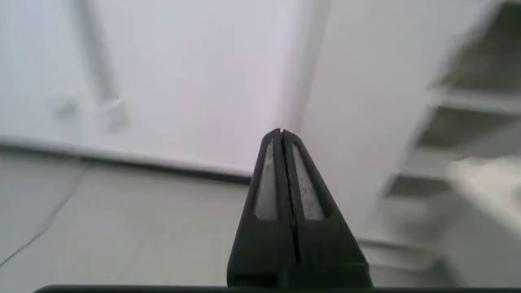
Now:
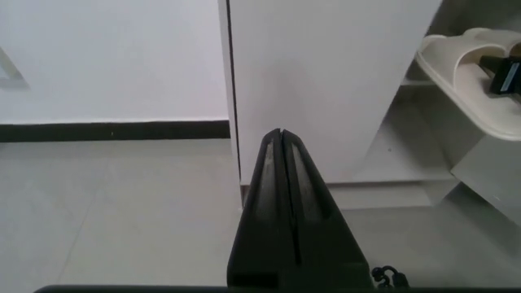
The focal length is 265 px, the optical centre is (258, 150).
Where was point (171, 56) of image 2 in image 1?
[232, 125]
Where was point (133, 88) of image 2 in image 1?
[199, 142]
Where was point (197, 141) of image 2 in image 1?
[236, 185]
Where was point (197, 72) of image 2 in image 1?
[248, 137]
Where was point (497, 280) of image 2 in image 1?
out of view
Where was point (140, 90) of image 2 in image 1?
[203, 144]
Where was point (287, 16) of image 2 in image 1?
[326, 132]
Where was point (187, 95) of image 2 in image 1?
[237, 152]
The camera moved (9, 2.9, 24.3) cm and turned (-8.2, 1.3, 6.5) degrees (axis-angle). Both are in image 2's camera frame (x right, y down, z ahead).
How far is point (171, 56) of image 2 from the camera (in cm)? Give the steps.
Same point in image 1: (232, 125)
Lens distortion: small
With the camera's turn undone = (232, 125) rotated by (8.2, -1.3, -6.5) degrees = (220, 89)
Shift in x = 220 - 171 = 49 px
Pixels from centre = 220 - 258 = -38 px
Depth = (focal length * move right - pixels from centre * move ahead) / shift = (265 * 9 - (-38) * 24.3) / 49 = (2385 - (-923.4)) / 49 = 3308.4 / 49 = 67.5 cm
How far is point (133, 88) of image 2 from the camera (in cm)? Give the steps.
Same point in image 1: (199, 142)
Lens distortion: small
With the camera's turn undone = (199, 142) rotated by (8.2, -1.3, -6.5) degrees = (189, 111)
Shift in x = 189 - 133 = 56 px
Pixels from centre = 189 - 258 = -69 px
Depth = (focal length * move right - pixels from centre * move ahead) / shift = (265 * 9 - (-69) * 24.3) / 56 = (2385 - (-1676.7)) / 56 = 4061.7 / 56 = 72.5 cm
